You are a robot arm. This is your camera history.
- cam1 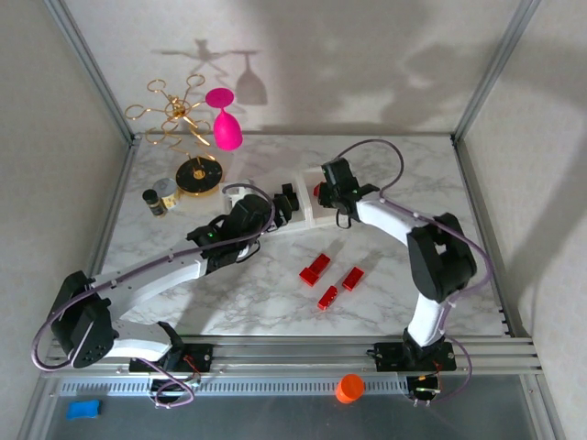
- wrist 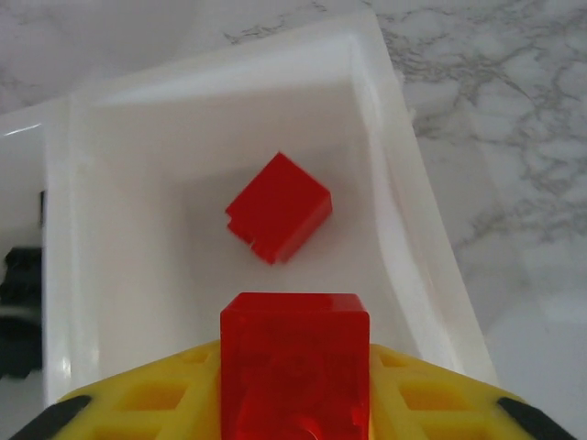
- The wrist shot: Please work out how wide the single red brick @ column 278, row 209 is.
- ~42 mm
